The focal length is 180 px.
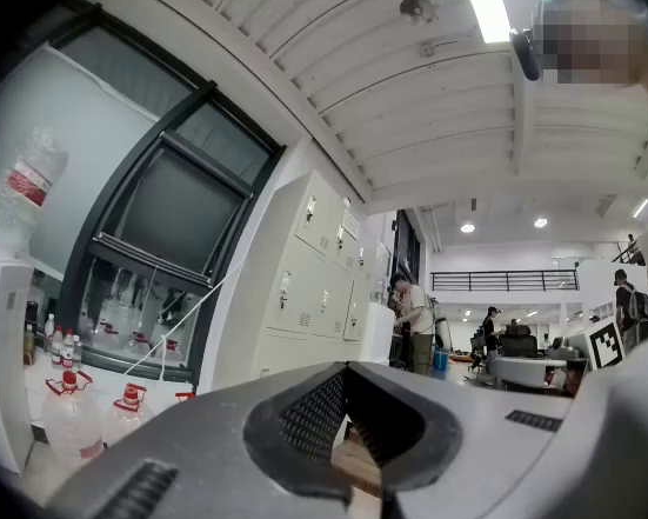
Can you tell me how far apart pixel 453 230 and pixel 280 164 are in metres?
6.22

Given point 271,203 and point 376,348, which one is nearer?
point 271,203

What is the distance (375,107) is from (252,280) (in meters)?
1.84

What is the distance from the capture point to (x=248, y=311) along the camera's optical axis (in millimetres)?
829

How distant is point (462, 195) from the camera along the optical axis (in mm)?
1633

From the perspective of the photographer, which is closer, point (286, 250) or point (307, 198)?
point (286, 250)

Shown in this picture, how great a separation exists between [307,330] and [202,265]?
972 mm

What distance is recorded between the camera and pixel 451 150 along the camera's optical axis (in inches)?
57.31

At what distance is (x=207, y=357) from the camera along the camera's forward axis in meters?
0.99

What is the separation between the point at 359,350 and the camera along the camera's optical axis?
1285mm

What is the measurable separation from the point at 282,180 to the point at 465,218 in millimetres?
5885

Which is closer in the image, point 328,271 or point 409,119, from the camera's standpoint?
point 328,271

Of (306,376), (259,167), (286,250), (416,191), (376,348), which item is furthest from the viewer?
(416,191)

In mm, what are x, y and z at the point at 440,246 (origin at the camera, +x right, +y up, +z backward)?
(4588, 570, -6176)

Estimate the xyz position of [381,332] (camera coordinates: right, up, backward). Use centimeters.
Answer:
(51.8, -66.7, -148.3)

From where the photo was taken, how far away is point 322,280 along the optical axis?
40.41 inches

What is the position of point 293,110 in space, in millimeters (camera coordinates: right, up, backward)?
(-315, 1401, -1413)

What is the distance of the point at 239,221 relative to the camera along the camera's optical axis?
1.38m

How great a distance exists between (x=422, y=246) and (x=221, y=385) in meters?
6.78

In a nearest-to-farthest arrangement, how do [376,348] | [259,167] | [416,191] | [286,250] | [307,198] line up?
[286,250], [307,198], [376,348], [259,167], [416,191]

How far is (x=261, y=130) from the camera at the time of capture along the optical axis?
5.176 ft

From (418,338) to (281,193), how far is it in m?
2.09

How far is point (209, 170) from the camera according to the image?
1.19 metres
